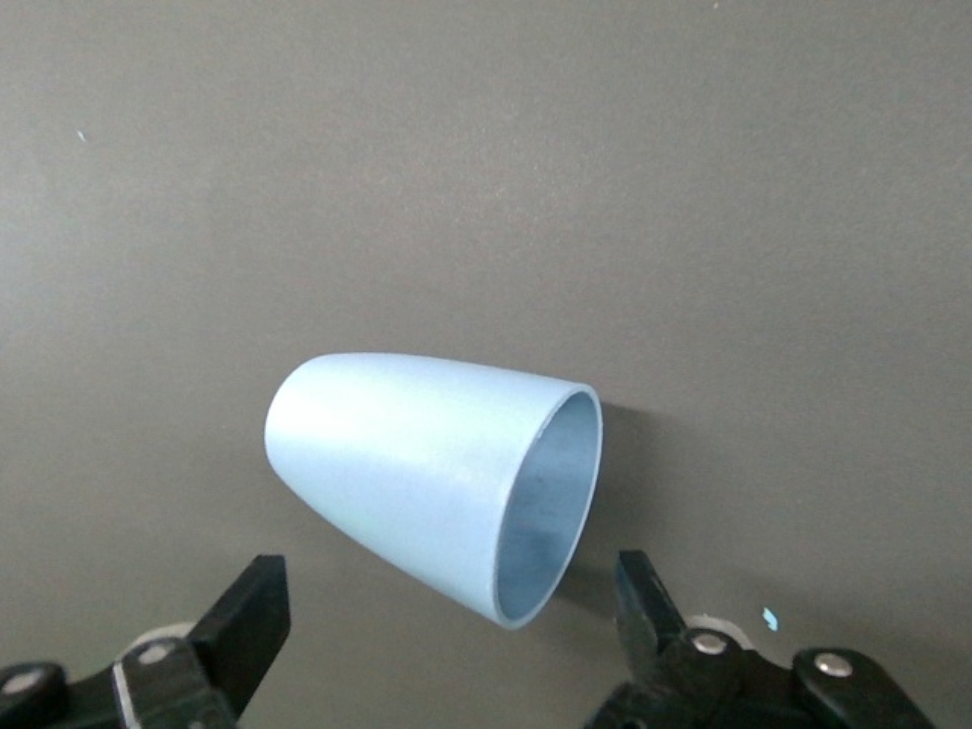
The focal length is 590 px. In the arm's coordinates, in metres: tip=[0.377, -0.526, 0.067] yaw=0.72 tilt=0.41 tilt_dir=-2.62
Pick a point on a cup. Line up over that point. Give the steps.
Cup: at (453, 467)
Where the gripper would land: (461, 587)
Error right in the image ≈ 0.001 m
Error up in the image ≈ 0.035 m
Image right, in the arm's axes = (cos(yaw), sin(yaw)) = (cos(0.72), sin(0.72)) = (0.752, 0.659)
Image up, in the arm's axes = (-sin(yaw), cos(yaw)) = (-0.659, 0.752)
Move = error right × image right + error up × image up = 0.001 × (0.752, 0.659) + 0.035 × (-0.659, 0.752) = (-0.022, 0.027) m
New position = tip + move = (0.377, -0.526) + (-0.022, 0.027) = (0.355, -0.499) m
Length of the move = √((-0.022)² + 0.027²) = 0.035 m
Already lined up (within 0.02 m)? 0.035 ≥ 0.02, so no
